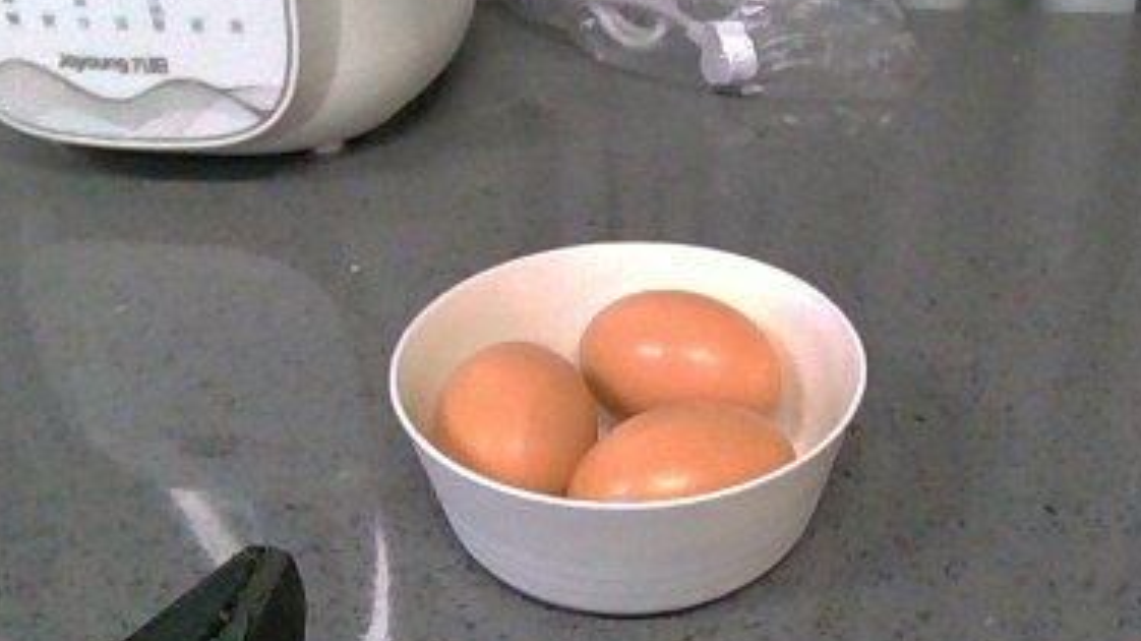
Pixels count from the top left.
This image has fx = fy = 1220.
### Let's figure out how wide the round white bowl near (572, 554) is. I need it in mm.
109

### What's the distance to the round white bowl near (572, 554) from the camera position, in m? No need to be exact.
0.27

